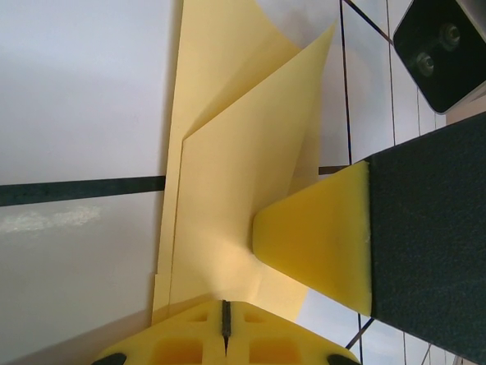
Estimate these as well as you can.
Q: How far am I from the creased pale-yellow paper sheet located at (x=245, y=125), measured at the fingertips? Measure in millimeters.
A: Looks like 63 millimeters.
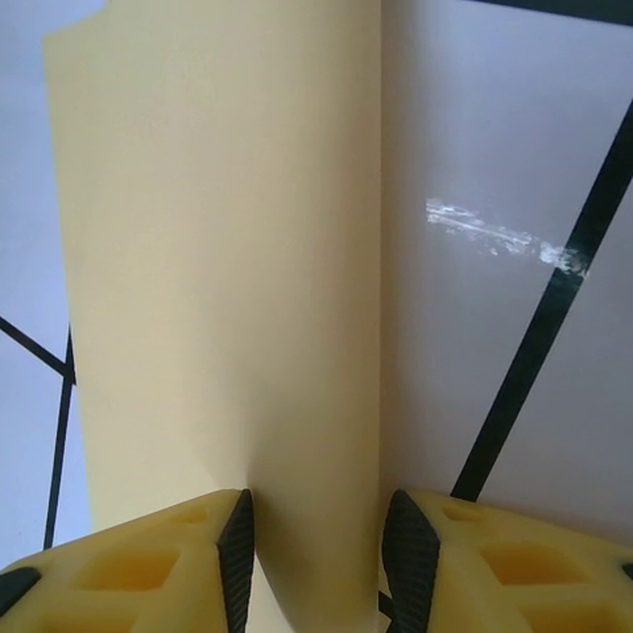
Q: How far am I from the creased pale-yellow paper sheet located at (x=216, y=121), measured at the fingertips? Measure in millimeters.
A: Looks like 73 millimeters.
